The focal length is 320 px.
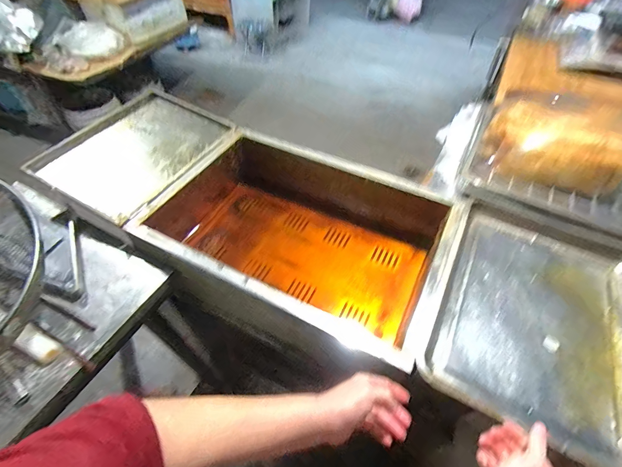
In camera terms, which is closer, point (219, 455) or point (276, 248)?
point (219, 455)

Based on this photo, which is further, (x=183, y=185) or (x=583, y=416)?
(x=183, y=185)

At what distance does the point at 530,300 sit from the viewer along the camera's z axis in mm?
584

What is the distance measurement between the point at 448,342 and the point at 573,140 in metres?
0.556

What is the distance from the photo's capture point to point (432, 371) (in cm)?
50.7

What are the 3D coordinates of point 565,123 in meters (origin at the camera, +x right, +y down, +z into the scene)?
(0.603, -0.261, 0.763)

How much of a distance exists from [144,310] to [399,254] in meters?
0.588

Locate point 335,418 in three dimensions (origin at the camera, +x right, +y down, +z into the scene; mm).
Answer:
(29, 215, 375)

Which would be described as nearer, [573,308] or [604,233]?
[573,308]

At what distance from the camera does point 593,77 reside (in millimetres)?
1167

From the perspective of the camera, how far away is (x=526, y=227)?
0.694 m

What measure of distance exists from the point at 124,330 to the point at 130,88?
184.0 cm

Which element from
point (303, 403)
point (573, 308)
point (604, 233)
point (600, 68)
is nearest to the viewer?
point (303, 403)

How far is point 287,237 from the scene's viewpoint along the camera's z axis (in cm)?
84.7

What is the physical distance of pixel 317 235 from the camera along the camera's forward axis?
85.1 centimetres

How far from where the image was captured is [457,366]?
0.513 meters

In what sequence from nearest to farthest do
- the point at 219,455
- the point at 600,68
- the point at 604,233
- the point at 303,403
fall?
the point at 219,455
the point at 303,403
the point at 604,233
the point at 600,68

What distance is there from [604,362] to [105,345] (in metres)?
0.843

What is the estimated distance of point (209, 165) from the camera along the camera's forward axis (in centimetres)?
81.0

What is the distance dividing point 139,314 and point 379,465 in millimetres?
837

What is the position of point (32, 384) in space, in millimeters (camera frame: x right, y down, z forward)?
(-456, 247, 526)

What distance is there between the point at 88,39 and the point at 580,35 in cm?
224.9

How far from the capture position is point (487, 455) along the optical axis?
416mm
